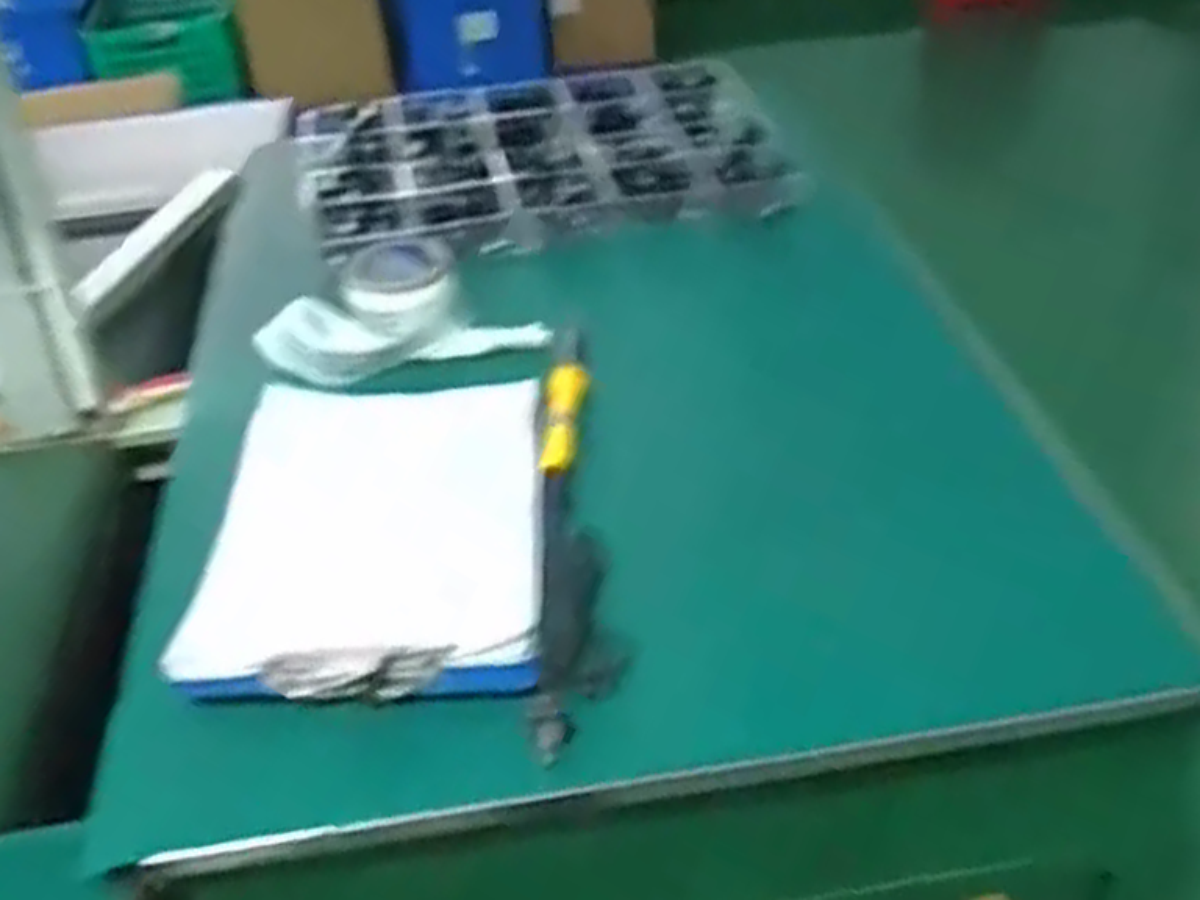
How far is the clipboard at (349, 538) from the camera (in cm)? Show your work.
Opposite edges: (160, 656), (535, 656)
Real span ≈ 25.6 cm
Apparent span = 535 − 160 = 375 px
Focal length ≈ 1230 px
Distance from the camera = focal length × real span / apparent span = 1230 × 25.6 / 375 = 84.0 cm
